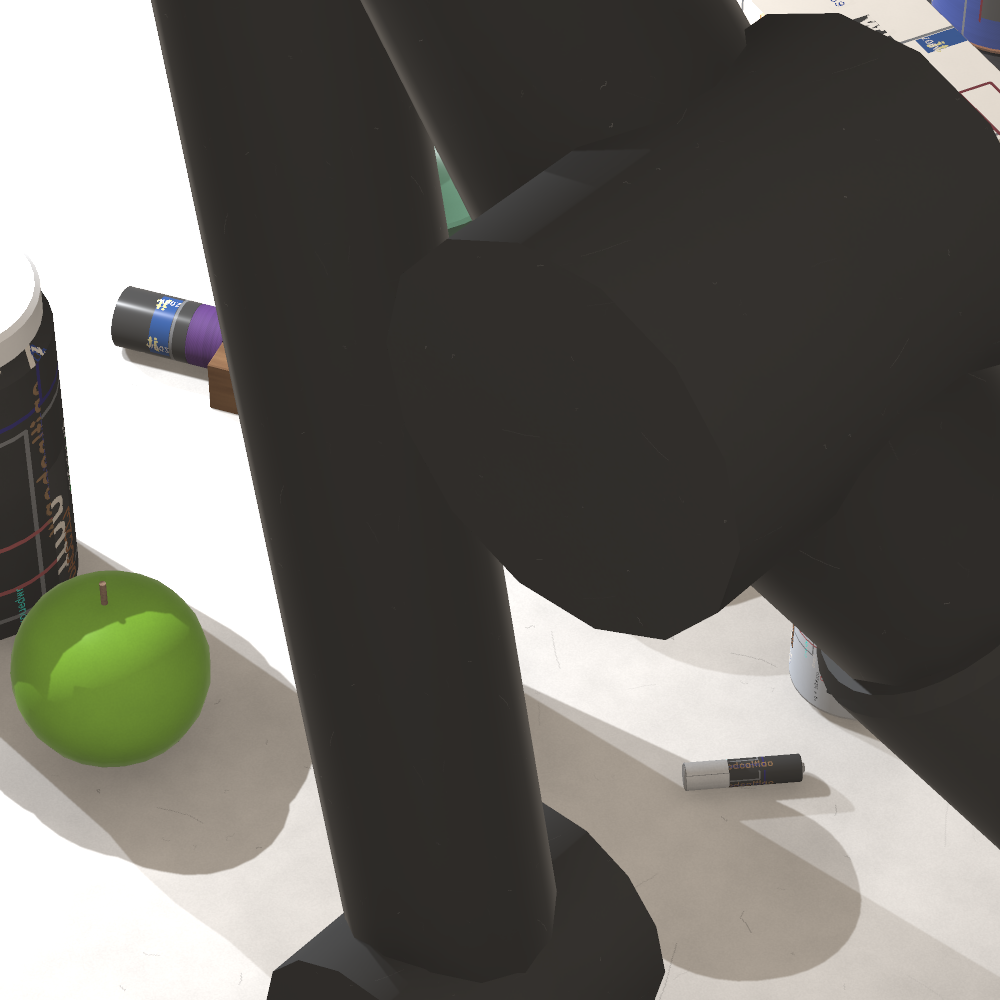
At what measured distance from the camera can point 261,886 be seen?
1.349 m

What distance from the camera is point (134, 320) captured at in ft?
5.071

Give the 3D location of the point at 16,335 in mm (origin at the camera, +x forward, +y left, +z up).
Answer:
(1349, 175, 60)

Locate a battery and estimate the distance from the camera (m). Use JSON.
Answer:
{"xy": [166, 326], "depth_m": 1.542}

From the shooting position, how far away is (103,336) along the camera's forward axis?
157.1 centimetres

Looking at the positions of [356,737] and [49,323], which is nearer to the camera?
[356,737]

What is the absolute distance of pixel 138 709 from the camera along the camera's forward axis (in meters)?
1.349

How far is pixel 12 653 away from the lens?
1375 millimetres

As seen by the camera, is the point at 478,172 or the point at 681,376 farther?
the point at 478,172

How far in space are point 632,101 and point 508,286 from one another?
4.7 cm

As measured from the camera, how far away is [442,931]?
41.10 inches

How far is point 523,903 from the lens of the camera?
1.052 meters

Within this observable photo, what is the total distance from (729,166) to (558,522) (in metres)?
0.070

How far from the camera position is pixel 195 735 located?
1.403 metres

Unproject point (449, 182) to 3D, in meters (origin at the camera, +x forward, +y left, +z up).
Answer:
(1.640, 0.022, 0.140)

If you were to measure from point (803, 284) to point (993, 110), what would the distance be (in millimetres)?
745

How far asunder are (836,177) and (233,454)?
0.897 m

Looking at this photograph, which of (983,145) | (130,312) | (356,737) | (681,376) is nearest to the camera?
(681,376)
